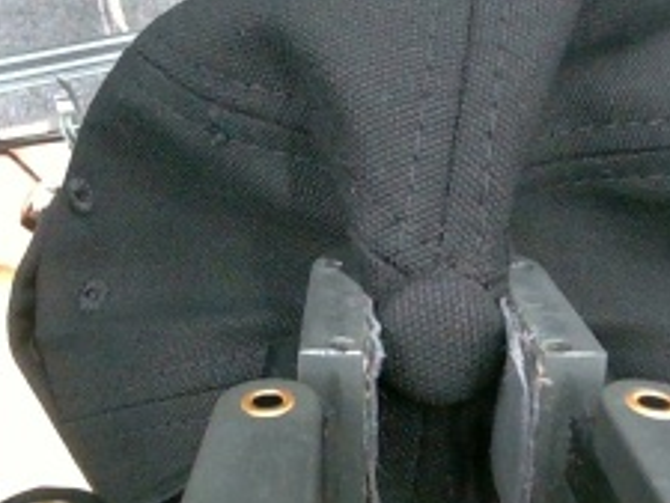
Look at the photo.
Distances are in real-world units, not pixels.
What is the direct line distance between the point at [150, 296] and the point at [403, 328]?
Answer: Going straight from the point at [150, 296] to the point at [403, 328] covers 7.1 cm.
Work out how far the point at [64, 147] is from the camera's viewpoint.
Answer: Looking through the camera, the point at [64, 147] is about 37.8 cm away.
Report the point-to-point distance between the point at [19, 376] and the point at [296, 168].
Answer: The distance separating the point at [19, 376] and the point at [296, 168] is roughly 37.6 cm.
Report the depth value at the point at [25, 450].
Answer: Seen from the camera, the point at [25, 450] lies at a depth of 40.6 cm.
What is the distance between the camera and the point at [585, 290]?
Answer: The z-distance from the camera to the point at [585, 290] is 12.7 cm.
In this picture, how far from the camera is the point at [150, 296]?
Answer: The camera sees the point at [150, 296] at a depth of 14.1 cm.
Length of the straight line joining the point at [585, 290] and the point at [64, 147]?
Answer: In the real scene, the point at [585, 290] and the point at [64, 147] are separated by 33.0 cm, point to point.
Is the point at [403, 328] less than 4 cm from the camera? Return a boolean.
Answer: False
